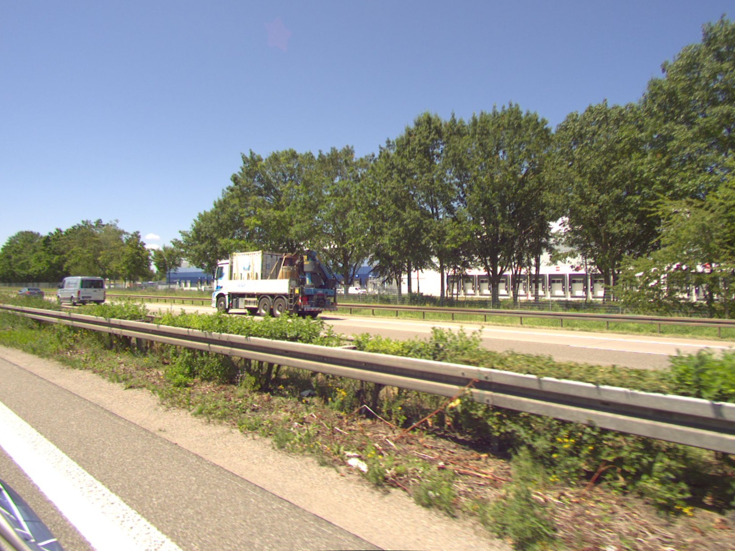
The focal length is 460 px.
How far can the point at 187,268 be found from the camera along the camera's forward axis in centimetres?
7081

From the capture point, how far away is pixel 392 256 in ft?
163

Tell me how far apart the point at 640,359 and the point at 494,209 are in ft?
114

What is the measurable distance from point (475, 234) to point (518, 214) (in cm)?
998

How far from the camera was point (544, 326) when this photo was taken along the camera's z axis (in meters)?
21.2

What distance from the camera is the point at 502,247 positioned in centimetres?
4175

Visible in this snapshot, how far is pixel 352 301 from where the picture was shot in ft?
75.8

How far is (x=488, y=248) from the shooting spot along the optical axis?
4308 centimetres

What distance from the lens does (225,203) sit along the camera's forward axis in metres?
63.6

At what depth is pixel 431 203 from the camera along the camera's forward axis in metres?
44.5

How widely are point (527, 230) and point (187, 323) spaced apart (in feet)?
143

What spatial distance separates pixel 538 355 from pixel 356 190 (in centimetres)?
3959

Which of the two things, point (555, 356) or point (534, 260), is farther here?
point (534, 260)

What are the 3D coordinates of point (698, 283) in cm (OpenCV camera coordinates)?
(1764, 41, 2418)

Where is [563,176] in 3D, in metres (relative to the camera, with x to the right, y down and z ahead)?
(14.46, -7.08, 33.52)

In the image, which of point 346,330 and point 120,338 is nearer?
point 120,338

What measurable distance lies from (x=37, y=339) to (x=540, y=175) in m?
34.7

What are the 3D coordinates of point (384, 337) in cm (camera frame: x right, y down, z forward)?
(54, 194, 1465)

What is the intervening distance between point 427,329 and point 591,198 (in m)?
20.5

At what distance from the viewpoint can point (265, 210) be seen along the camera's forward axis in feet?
198

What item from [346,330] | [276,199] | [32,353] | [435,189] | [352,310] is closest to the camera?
[32,353]

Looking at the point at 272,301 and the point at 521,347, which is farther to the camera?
the point at 272,301

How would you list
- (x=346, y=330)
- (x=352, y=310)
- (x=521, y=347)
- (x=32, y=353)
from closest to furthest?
1. (x=32, y=353)
2. (x=521, y=347)
3. (x=346, y=330)
4. (x=352, y=310)
